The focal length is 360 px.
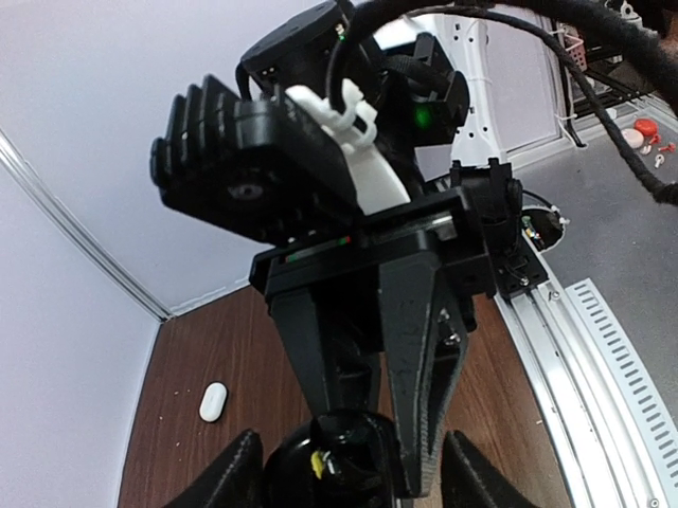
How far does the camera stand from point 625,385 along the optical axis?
0.937 ft

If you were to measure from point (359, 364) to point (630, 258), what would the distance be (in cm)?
43.7

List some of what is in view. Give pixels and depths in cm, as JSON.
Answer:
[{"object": "charging case", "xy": [213, 400], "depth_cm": 51.3}]

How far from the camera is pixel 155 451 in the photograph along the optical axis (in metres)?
0.515

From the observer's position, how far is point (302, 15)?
0.157 m

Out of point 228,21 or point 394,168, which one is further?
point 228,21

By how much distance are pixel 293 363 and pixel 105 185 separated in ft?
2.295

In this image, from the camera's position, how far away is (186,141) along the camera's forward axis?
0.213 ft

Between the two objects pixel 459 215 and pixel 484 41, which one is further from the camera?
pixel 484 41

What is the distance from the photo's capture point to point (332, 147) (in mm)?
91

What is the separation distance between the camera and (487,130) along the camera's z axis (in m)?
0.370

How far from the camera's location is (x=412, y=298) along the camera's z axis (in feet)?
0.370

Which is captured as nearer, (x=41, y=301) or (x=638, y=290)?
(x=638, y=290)

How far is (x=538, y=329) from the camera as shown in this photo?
383 millimetres

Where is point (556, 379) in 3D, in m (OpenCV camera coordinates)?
(0.230, 0.126, 0.334)

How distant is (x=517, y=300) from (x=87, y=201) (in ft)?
2.686

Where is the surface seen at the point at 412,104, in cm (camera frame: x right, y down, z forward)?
(3.9, -9.8, 19.9)

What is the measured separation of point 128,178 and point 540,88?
2.635 ft
